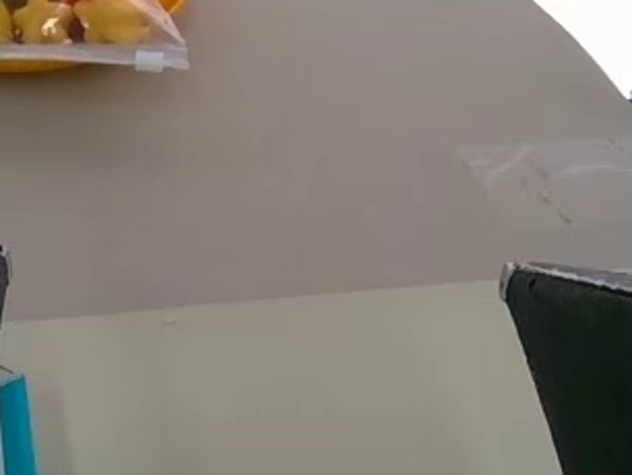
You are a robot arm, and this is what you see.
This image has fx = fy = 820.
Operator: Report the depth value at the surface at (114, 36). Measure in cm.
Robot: roughly 35.8 cm
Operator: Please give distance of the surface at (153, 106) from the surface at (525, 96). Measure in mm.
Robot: roughly 209 mm
